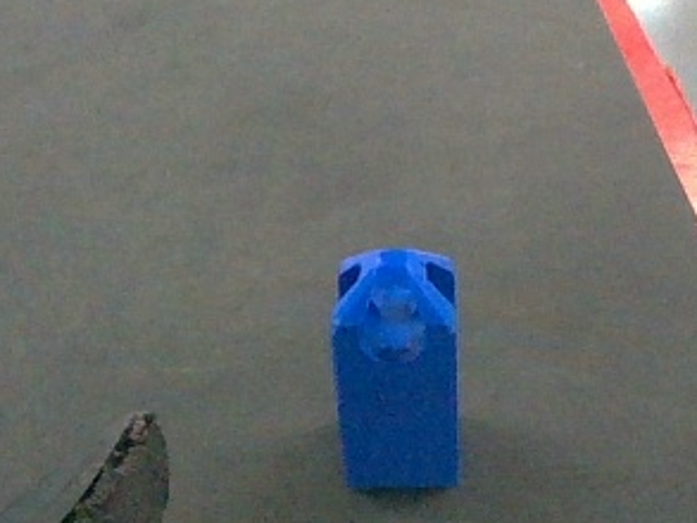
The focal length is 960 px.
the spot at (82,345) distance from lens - 471 millimetres.
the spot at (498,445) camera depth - 385 millimetres.
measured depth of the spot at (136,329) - 479 millimetres.
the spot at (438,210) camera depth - 566 millimetres.
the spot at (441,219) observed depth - 557 millimetres.
